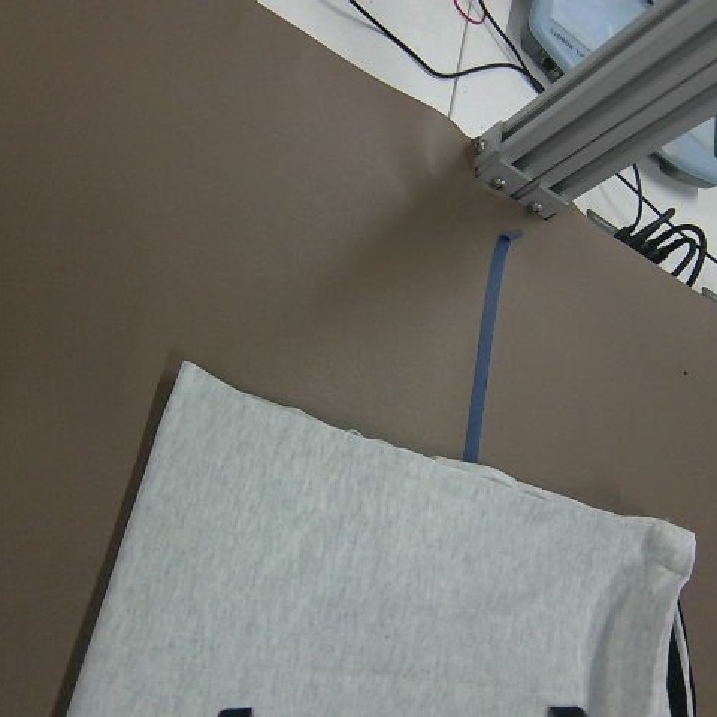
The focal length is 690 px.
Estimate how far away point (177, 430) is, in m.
0.302
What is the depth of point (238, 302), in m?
0.339
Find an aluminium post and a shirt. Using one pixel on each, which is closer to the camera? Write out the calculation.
Aluminium post: pixel (620, 90), depth ~ 36.7 cm
Shirt: pixel (366, 584), depth ~ 33.2 cm
Comparison: 33.2 < 36.7
Answer: shirt
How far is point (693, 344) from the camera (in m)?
0.535
